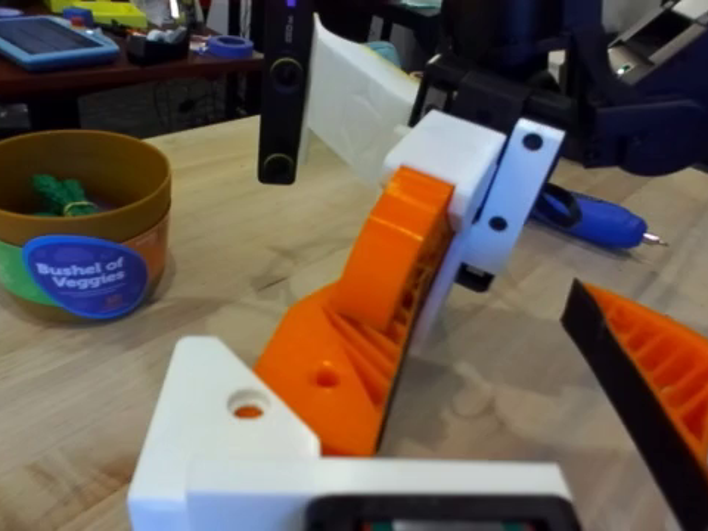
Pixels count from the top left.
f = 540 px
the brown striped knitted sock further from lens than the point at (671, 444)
not in the image
